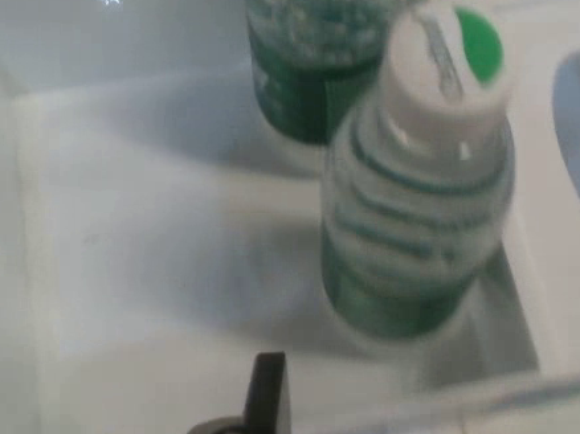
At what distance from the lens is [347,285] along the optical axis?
0.930 ft

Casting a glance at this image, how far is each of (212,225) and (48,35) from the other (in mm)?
112

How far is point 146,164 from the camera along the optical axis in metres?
0.389

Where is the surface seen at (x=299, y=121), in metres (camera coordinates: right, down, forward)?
(0.004, -0.040, 0.334)

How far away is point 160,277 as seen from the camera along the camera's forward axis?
368 millimetres

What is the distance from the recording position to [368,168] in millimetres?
237

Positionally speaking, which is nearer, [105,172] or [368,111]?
[368,111]

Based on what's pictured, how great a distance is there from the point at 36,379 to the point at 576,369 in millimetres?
222

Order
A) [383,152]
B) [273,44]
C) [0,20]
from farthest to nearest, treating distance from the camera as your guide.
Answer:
1. [0,20]
2. [273,44]
3. [383,152]

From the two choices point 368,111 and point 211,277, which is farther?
point 211,277

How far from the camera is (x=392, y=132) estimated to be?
227 millimetres

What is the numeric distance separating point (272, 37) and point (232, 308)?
5.06 inches

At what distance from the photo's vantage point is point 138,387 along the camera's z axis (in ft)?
1.144

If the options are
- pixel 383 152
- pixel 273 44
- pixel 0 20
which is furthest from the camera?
pixel 0 20

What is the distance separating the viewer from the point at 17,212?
14.70 inches

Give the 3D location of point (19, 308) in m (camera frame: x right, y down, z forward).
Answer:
(-0.115, 0.039, 0.347)

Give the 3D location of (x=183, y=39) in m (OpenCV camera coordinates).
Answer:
(-0.050, -0.085, 0.385)

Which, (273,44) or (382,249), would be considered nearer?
(382,249)

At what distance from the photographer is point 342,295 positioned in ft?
0.971

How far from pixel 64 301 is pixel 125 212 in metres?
0.049

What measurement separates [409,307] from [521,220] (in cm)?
5.7

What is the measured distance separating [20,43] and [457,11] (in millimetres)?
223

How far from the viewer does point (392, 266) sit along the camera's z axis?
0.256 metres
